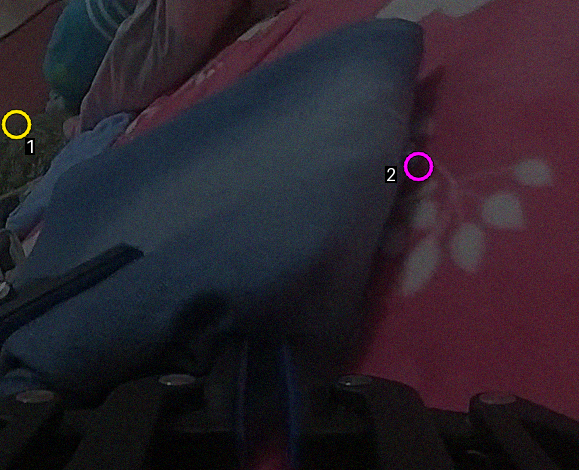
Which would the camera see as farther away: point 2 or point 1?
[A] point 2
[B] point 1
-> B
